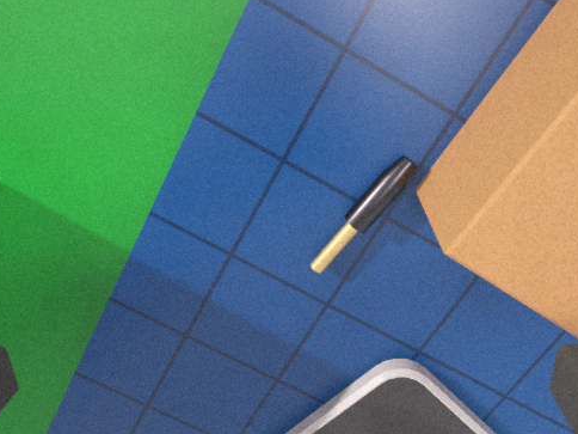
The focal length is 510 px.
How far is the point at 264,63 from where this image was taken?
0.13 metres

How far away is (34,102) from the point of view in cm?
14.2

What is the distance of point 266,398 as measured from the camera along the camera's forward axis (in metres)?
0.17

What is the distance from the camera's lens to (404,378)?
6.01 inches

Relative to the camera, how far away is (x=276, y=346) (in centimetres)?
16.2

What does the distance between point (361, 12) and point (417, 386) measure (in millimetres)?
107

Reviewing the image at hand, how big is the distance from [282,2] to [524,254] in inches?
3.19

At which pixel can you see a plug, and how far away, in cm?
(368,208), 13.5 cm

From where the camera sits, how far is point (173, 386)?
0.17 m

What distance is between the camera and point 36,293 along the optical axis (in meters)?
0.17

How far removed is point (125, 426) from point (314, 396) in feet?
0.22

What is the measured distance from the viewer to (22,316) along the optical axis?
16.8 cm

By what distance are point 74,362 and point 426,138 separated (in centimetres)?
13.4

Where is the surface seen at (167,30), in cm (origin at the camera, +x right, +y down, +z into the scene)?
(-3.1, -4.7, 13.2)

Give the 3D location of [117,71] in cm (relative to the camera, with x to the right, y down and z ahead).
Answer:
(-4.5, -3.8, 13.7)
